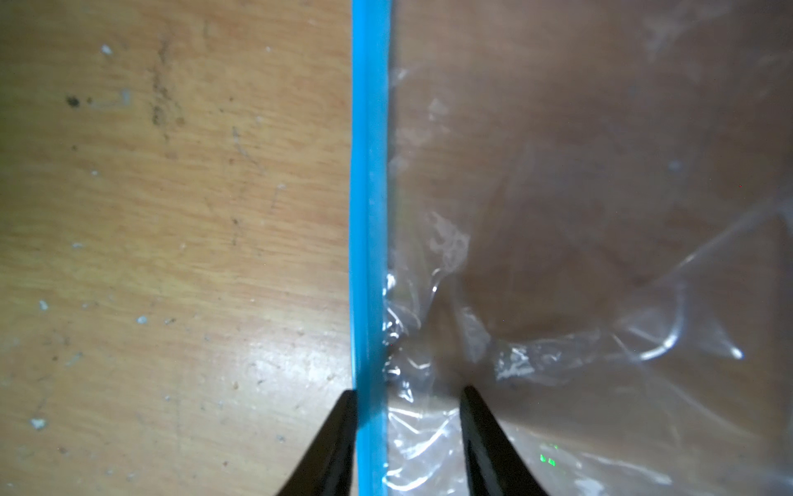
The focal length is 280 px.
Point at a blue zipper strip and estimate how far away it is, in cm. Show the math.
Location: (367, 348)
Edge pixels: (349, 247), (387, 248)
Apparent size = sqrt((387 - 349)**2 + (248 - 247)**2) = 38 px
Real size ~ 1.2 cm
Depth = focal length * real size / apparent size = 280 * 1.2 / 38 = 8.8 cm
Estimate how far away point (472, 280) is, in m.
0.09
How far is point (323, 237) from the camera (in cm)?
9.2
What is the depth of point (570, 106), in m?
0.08
